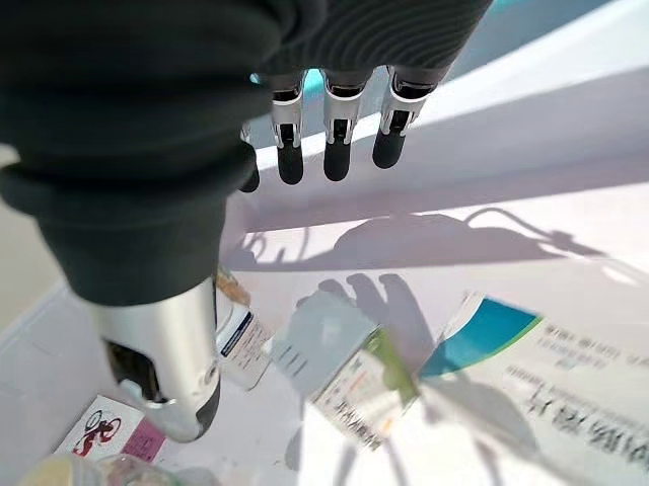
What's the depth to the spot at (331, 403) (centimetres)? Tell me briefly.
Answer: In this image, the depth of the spot at (331, 403) is roughly 11.6 cm.
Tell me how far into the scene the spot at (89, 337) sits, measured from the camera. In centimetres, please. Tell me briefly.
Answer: The spot at (89, 337) lies at roughly 23.7 cm from the camera.
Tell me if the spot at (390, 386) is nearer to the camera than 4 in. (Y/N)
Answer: N.
